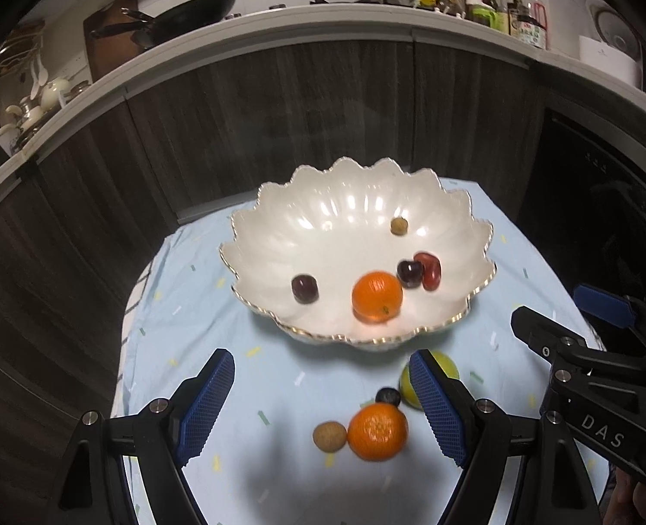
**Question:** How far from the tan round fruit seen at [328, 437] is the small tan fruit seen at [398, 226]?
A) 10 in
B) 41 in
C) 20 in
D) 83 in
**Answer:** A

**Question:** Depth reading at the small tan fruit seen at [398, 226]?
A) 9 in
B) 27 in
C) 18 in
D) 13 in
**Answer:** D

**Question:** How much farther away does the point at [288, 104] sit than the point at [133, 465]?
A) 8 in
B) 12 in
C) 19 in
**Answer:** B

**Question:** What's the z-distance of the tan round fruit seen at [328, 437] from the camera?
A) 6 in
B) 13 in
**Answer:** A

